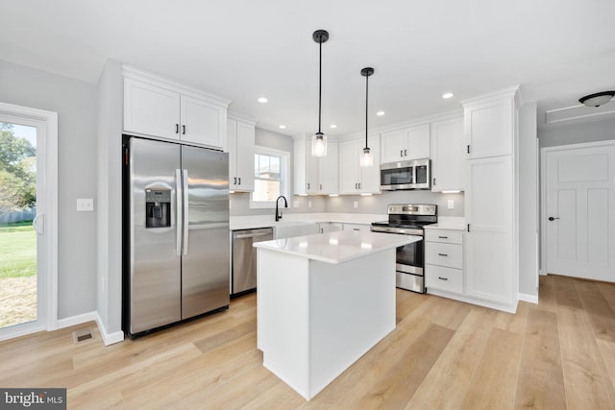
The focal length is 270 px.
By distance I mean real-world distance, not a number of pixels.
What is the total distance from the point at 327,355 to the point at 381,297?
80 cm

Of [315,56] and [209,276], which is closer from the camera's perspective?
[315,56]

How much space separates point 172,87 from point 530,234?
4.38m

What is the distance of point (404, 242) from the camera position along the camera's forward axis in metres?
2.13

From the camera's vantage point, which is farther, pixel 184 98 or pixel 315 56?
pixel 184 98

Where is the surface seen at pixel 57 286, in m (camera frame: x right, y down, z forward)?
(-2.41, 0.79, 2.60)

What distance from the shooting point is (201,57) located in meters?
2.32

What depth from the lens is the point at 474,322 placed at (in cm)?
277

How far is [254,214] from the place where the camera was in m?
4.28

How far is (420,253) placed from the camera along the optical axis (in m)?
3.62

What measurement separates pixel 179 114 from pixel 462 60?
8.94ft

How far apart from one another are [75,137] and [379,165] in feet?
12.7

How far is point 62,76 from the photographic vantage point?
2.65 metres

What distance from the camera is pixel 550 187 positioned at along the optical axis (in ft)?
14.5

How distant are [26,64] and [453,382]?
4.36m

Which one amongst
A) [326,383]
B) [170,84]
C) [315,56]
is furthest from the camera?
[170,84]

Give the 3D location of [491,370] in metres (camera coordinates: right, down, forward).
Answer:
(1.35, 1.21, 1.97)

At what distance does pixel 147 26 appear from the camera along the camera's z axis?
1.92 metres

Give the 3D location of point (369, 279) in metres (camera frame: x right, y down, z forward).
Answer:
(0.52, 0.63, 2.27)

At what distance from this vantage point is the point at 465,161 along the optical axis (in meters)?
3.29

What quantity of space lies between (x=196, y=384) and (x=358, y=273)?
1.38 meters

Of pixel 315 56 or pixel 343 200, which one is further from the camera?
pixel 343 200

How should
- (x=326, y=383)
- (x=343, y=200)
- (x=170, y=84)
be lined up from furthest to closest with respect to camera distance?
(x=343, y=200)
(x=170, y=84)
(x=326, y=383)
